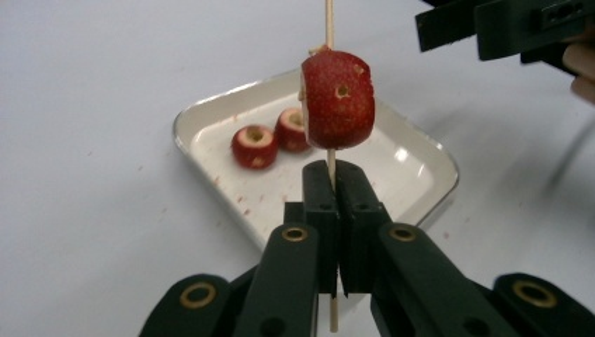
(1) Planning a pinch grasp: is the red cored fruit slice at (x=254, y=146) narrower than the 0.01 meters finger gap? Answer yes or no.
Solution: No
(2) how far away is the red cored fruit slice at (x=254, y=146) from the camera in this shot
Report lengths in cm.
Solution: 18.2 centimeters
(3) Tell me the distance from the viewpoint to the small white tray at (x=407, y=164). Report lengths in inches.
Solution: 8.8 inches
